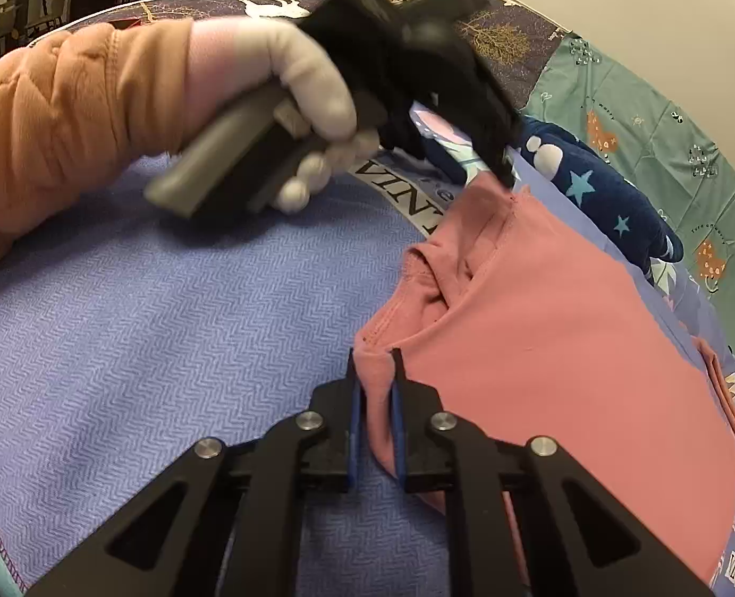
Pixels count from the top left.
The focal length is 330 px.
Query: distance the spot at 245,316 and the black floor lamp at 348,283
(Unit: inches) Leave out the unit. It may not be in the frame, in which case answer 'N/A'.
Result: N/A
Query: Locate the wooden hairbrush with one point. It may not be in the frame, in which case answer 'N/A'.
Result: N/A
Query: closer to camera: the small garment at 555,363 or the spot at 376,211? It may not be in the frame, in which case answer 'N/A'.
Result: small garment at 555,363
